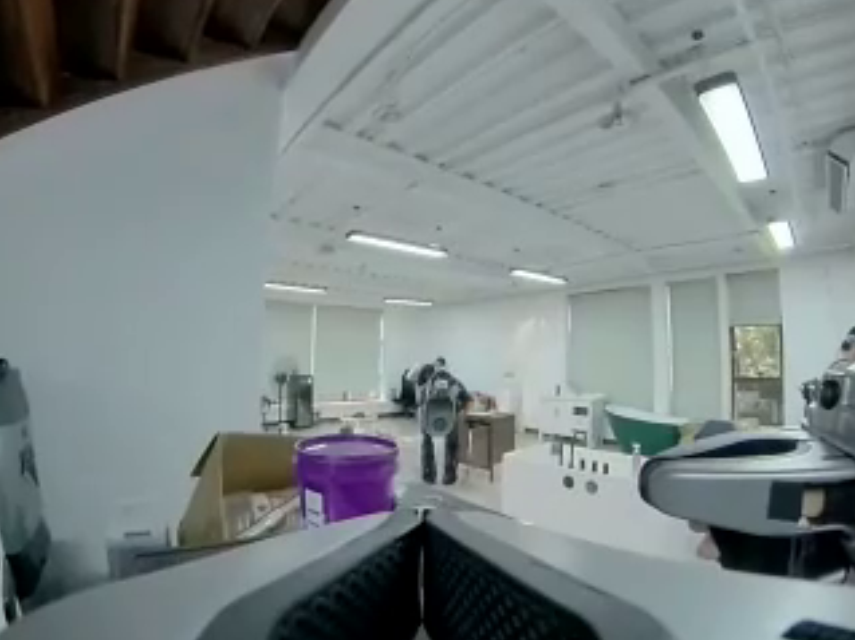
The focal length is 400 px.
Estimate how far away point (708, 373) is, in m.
4.689
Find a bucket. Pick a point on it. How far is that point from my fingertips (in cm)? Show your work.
Where the fingertips would meet: at (440, 492), depth ~ 11.0 cm
Bucket: at (349, 480), depth ~ 54.0 cm
Forward = object depth - fingertip depth = 54.0 - 11.0 = 43.0 cm
Right of the fingertips ~ -9.7 cm
Down from the fingertips ~ 19.2 cm
Straight-line distance = sqrt(forward**2 + right**2 + down**2) = sqrt(43.0**2 + (-9.7)**2 + 19.2**2) = 48.1 cm
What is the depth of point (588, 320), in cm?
600.4
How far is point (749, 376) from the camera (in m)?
4.274
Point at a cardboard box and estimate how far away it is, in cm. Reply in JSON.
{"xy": [239, 486], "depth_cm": 101.2}
